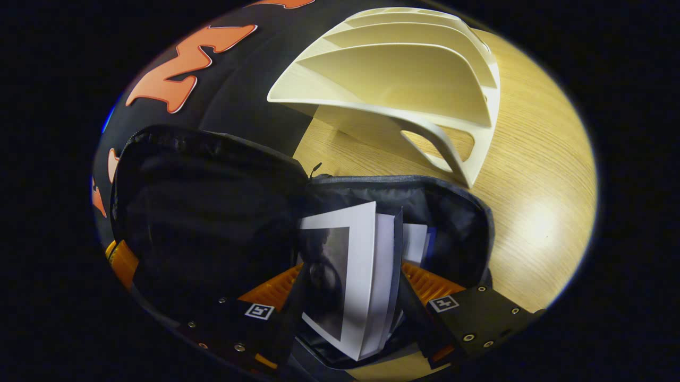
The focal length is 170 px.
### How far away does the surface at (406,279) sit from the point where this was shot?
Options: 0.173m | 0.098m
0.098m

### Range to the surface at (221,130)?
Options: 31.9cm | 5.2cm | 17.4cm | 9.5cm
31.9cm

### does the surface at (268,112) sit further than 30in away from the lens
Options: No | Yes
No

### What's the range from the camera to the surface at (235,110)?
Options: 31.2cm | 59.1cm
31.2cm

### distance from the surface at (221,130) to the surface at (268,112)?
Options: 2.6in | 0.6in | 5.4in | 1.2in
5.4in

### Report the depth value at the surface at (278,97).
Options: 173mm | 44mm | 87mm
173mm

